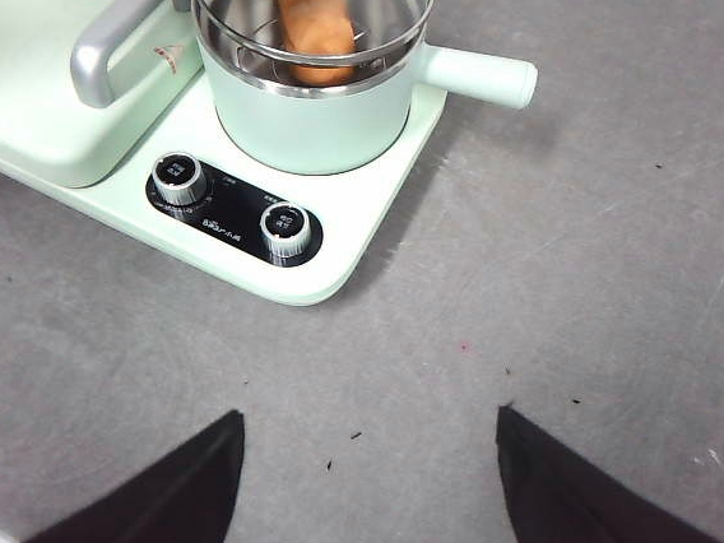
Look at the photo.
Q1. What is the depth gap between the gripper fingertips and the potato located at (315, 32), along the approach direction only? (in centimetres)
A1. 31.1 cm

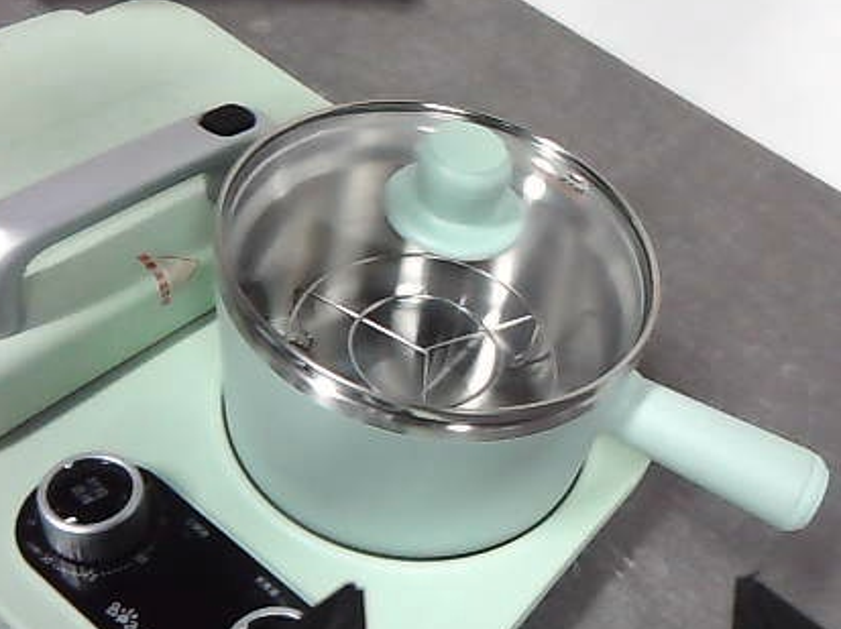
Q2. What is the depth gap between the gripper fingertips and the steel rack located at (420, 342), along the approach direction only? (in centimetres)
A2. 25.5 cm

